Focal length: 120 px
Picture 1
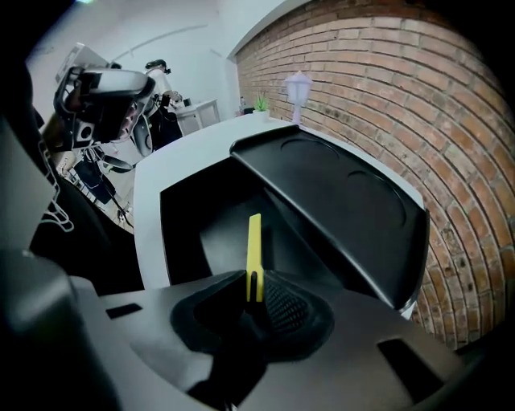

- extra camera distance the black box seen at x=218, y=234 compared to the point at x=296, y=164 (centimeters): 2.4
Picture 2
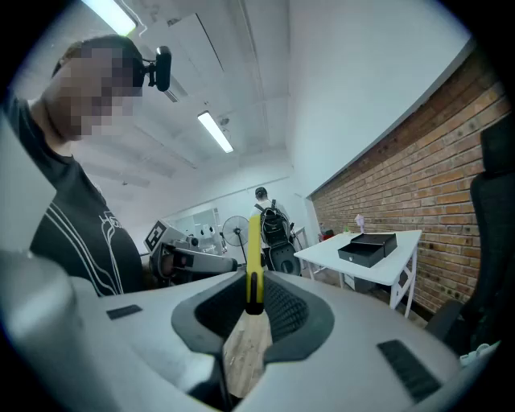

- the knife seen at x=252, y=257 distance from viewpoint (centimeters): 11.4
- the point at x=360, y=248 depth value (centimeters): 56.8
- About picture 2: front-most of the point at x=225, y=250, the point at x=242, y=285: point at x=242, y=285
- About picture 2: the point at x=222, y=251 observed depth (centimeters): 311.5
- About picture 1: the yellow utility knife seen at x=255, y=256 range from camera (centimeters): 11.6
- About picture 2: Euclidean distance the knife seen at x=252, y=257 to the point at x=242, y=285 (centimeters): 2.8
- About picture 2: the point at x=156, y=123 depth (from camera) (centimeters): 160.1
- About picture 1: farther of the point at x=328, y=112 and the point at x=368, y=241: point at x=328, y=112
